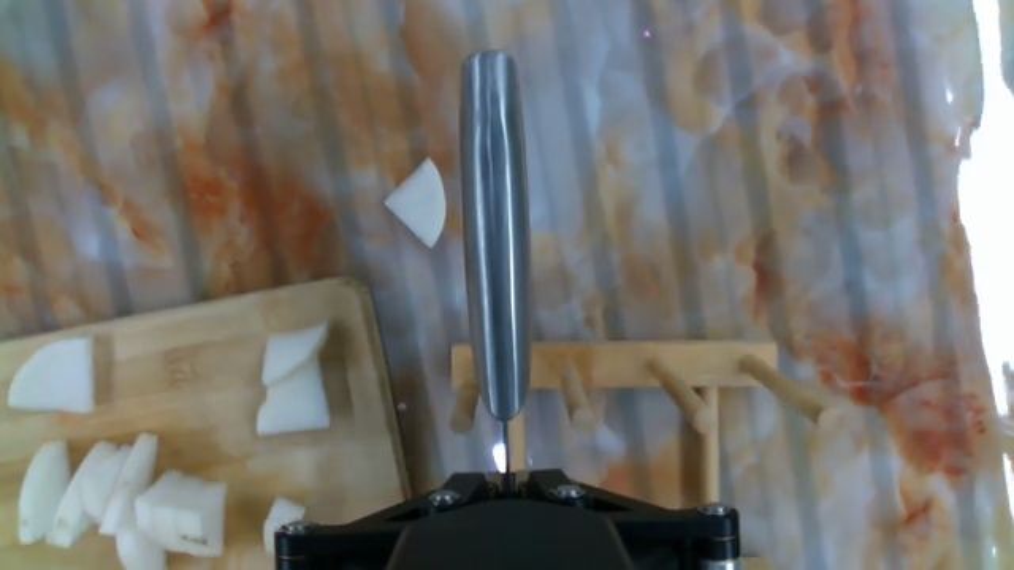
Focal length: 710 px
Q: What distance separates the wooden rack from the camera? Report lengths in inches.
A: 13.7
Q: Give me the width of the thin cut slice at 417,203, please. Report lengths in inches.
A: 1.1
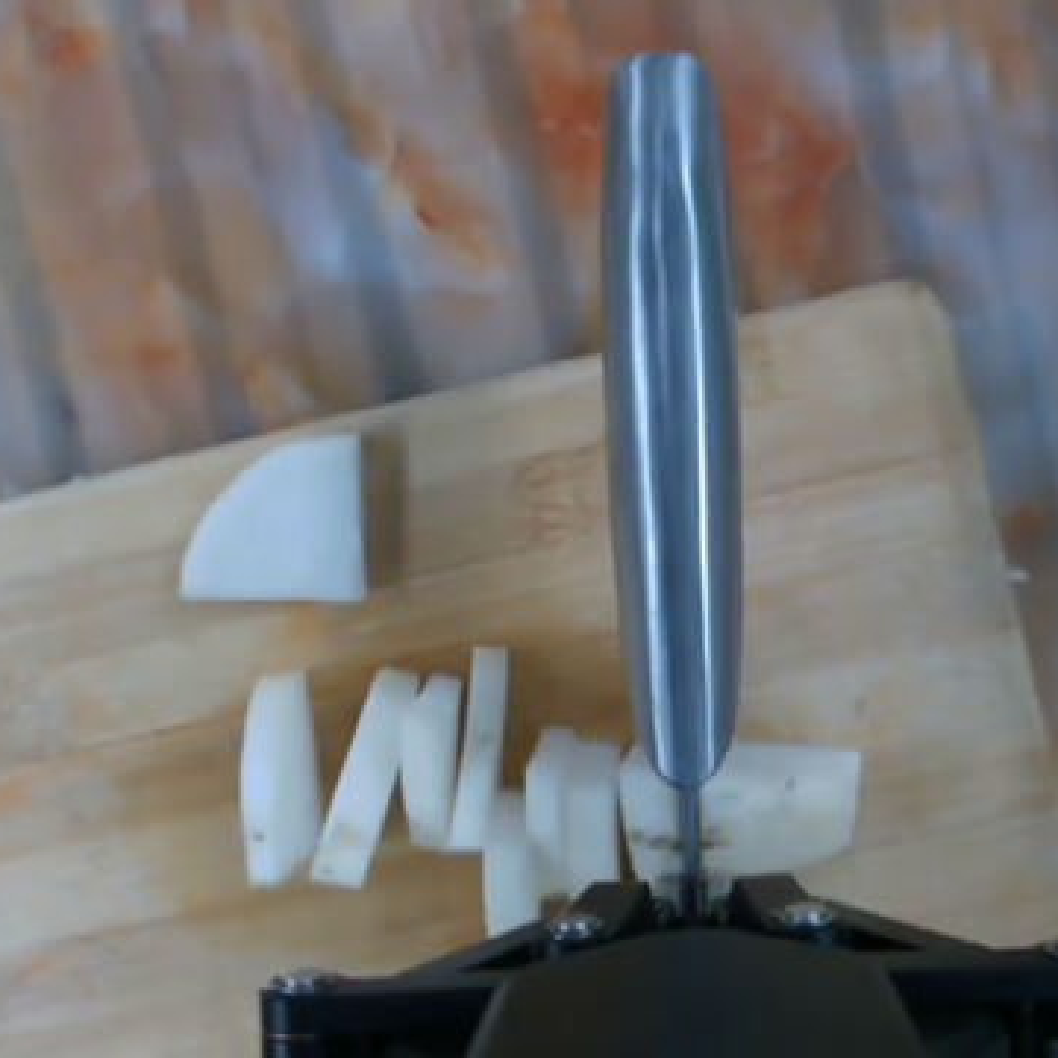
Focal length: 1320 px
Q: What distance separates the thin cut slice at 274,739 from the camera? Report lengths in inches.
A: 10.8
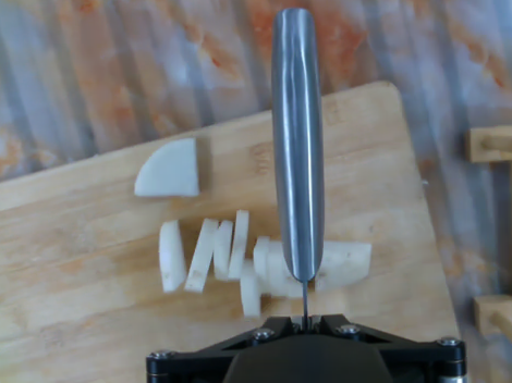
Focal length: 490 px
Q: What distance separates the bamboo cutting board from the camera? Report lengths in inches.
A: 12.7
